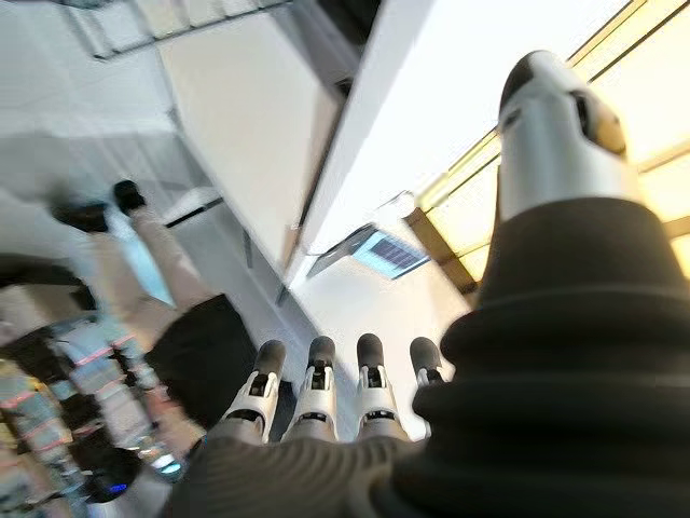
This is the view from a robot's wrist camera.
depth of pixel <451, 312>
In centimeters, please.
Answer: 114.8
